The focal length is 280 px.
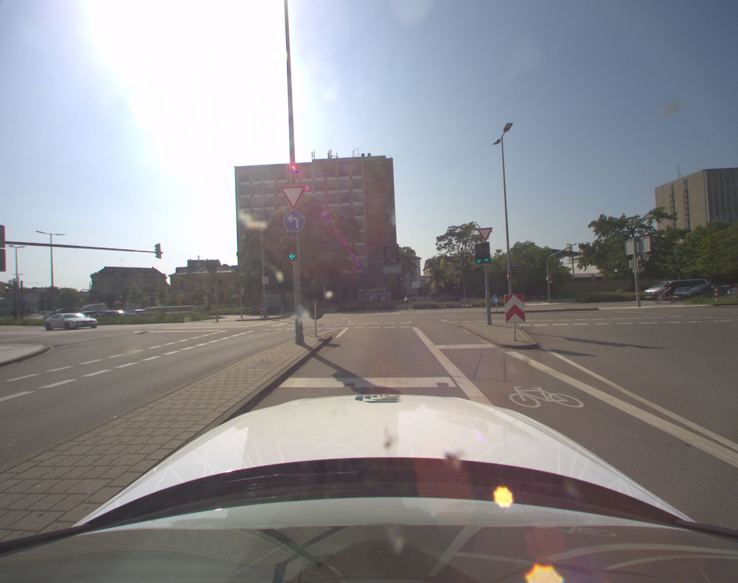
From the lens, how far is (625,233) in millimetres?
38956

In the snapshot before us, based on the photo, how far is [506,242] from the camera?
19177 mm

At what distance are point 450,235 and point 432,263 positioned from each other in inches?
558

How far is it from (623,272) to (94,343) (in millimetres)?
52431

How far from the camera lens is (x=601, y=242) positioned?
3965 cm

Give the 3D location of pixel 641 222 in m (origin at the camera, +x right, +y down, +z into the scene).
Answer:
(37.94, -9.42, 39.23)

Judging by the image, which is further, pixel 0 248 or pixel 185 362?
pixel 0 248

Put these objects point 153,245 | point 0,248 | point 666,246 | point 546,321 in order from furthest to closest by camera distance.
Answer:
point 666,246, point 153,245, point 0,248, point 546,321

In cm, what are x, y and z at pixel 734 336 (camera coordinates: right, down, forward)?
(969, 123, 743)

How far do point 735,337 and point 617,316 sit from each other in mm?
5680

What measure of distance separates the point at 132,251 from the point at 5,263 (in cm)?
579

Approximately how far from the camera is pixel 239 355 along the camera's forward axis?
7276 mm

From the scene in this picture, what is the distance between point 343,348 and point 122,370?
5203mm

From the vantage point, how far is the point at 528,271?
3434cm

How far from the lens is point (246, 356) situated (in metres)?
6.40

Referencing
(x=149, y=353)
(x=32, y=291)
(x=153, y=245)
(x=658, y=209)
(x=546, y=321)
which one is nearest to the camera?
(x=149, y=353)

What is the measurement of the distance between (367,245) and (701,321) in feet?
219

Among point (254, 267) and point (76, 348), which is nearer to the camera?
point (76, 348)

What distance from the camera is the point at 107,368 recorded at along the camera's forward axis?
698 cm

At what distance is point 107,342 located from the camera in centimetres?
1284

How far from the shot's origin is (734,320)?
9.54m

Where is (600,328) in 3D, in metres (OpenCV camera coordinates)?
(7.78, 1.31, 9.48)

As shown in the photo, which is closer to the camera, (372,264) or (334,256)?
(334,256)
